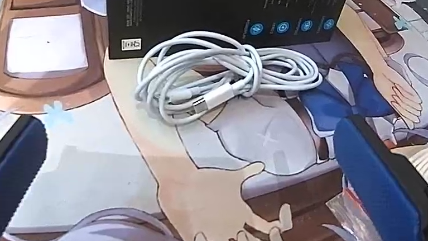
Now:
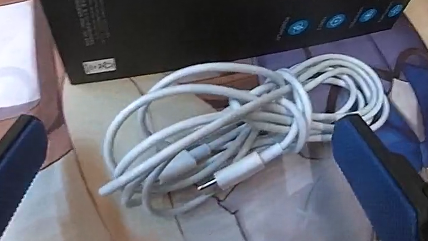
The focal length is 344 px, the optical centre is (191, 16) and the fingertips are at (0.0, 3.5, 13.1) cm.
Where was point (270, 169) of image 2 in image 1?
[239, 106]
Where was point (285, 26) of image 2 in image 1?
[247, 26]
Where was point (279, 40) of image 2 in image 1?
[245, 38]
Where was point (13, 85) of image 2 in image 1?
[68, 58]
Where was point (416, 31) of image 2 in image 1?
[350, 42]
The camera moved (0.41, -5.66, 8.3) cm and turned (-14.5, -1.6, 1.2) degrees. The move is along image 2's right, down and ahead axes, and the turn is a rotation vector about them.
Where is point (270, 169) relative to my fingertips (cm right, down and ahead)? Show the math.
Same point in image 1: (239, 106)
Lens distortion: large, but it mostly cancels out here
With the camera's turn undone = (239, 106) rotated by (14.5, 1.6, -1.2) degrees = (248, 16)
Shift in y = 16 − 169 = -153 px
Pixels from centre = 16 − 16 = 0 px
Depth = (focal length × move down − pixels from centre × move ahead) / shift = (344 × (-5.66) − 0 × 8.3) / (-153) = (-1947.04 − 0) / (-153) = -1947.04 / (-153) = 12.7 cm
Right of the camera ≈ 3.2 cm
Down from the camera ≈ 6.2 cm
Offset = (right, down, depth) − fingertips = (3.2, 6.2, 12.7) − (0.0, 3.5, 13.1) = (3.2, 2.7, -0.4) cm
Between the fingers? no
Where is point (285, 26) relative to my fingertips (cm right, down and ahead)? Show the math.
Same point in image 1: (247, 26)
Lens distortion: small
With the camera's turn undone = (247, 26) rotated by (14.5, 1.6, -1.2) degrees = (258, -64)
Shift in y = -64 − 26 = -90 px
Pixels from centre = -64 − 16 = -80 px
Depth = (focal length × move down − pixels from centre × move ahead) / shift = (344 × (-5.66) − (-80) × 8.3) / (-90) = (-1947.04 − (-664)) / (-90) = -1283.04 / (-90) = 14.3 cm
Right of the camera = (x − centre x) × depth / focal length = (285 − 191) × 14.3 / 344 = 3.9 cm
Down from the camera = (y − centre y) × depth / focal length = (26 − 16) × 14.3 / 344 = 0.4 cm
Offset = (right, down, depth) − fingertips = (3.9, 0.4, 14.3) − (0.0, 3.5, 13.1) = (3.9, -3.1, 1.2) cm
Between the fingers? no
